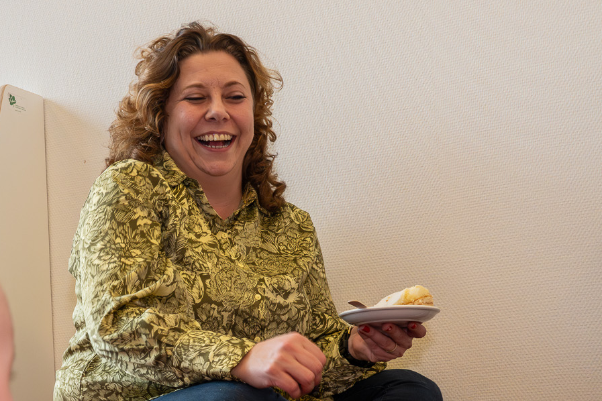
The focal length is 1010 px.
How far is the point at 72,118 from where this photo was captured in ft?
8.68

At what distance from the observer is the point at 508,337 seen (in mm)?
2230

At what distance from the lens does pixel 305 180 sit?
2443 millimetres

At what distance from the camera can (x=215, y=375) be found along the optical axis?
5.52ft

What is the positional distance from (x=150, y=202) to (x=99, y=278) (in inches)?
7.7

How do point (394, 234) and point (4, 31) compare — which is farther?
point (4, 31)

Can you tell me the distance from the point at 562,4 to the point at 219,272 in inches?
37.7

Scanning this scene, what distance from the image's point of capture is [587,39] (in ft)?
7.46

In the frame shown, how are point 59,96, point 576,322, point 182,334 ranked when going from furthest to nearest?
point 59,96 → point 576,322 → point 182,334

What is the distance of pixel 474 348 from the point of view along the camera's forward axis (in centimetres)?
225

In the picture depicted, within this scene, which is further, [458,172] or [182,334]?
[458,172]

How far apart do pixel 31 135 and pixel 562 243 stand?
4.31 feet

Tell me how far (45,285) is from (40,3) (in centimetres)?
79

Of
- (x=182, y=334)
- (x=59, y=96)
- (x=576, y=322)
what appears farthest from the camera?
(x=59, y=96)

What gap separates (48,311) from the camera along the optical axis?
2.51m

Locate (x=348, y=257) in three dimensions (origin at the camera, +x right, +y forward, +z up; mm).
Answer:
(108, 2386, -135)

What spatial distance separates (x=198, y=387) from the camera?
170cm

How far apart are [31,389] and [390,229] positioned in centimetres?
94

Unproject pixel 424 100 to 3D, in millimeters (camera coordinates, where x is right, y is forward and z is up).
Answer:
(271, 2364, 220)

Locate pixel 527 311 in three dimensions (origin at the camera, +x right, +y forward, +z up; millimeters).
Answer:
(476, 2229, -240)

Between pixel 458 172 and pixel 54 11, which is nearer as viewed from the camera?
pixel 458 172

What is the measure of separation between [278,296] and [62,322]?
0.77m

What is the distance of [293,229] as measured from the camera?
7.13 feet
